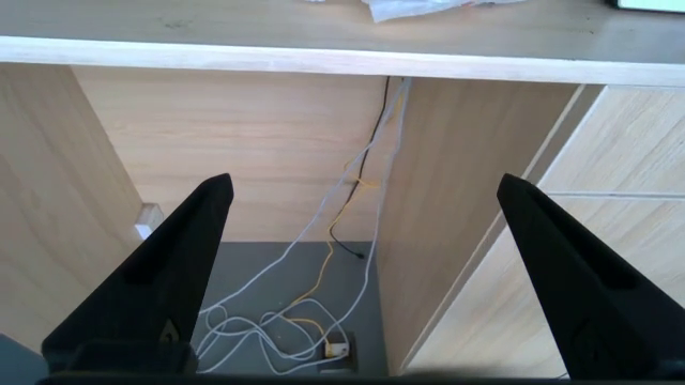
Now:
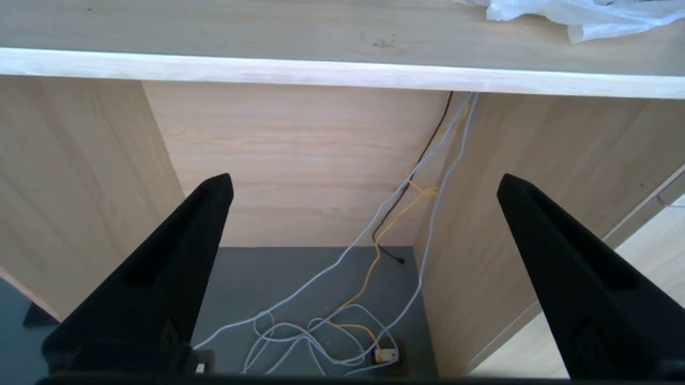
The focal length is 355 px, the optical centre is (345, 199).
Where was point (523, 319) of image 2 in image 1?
[441, 311]
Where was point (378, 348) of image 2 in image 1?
[327, 342]
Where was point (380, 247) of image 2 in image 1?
[337, 242]
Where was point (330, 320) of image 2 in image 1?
[282, 314]
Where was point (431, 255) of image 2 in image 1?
[384, 249]
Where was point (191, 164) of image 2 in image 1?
[137, 158]
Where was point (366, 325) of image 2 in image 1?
[316, 319]
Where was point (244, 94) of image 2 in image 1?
[179, 87]
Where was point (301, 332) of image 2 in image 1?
[252, 326]
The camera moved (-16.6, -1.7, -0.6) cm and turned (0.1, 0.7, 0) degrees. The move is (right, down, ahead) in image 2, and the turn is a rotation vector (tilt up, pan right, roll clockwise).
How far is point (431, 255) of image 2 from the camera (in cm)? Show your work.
Same point in image 1: (384, 249)
Lens distortion: small
Without the rotation = (384, 249) rotated by (-0.1, -0.7, 0) degrees = (380, 250)
Disparity in x = 380 − 431 = -51 px
Pixels from centre = 380 − 345 = 35 px
Depth = (focal length × move right − pixels from centre × move ahead) ÷ disparity = (355 × (-16.6) − 35 × (-0.6)) ÷ (-51) = (-5893 − (-21)) ÷ (-51) = -5872 ÷ (-51) = 115.1 cm
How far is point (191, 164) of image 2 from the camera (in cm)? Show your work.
Same point in image 1: (137, 158)
Lens distortion: small
Without the rotation = (137, 158) rotated by (-0.1, -0.7, 0) degrees = (131, 158)
Disparity in x = 131 − 191 = -60 px
Pixels from centre = 131 − 345 = -214 px
Depth = (focal length × move right − pixels from centre × move ahead) ÷ disparity = (355 × (-16.6) − (-214) × (-0.6)) ÷ (-60) = (-5893 − 128.4) ÷ (-60) = -6021.4 ÷ (-60) = 100.4 cm
